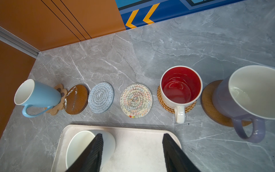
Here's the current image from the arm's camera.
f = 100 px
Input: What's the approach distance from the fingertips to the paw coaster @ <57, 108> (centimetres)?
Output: 24.6 centimeters
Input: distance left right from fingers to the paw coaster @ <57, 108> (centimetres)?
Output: 30.5 centimeters left
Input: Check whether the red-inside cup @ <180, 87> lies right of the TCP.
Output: yep
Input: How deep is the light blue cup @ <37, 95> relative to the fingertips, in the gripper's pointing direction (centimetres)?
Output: 20.8 centimeters
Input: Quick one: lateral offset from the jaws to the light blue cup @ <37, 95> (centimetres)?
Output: 31.4 centimeters left
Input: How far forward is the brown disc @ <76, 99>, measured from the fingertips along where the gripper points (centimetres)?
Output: 24.6 centimeters
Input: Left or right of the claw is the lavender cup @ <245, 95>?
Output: right
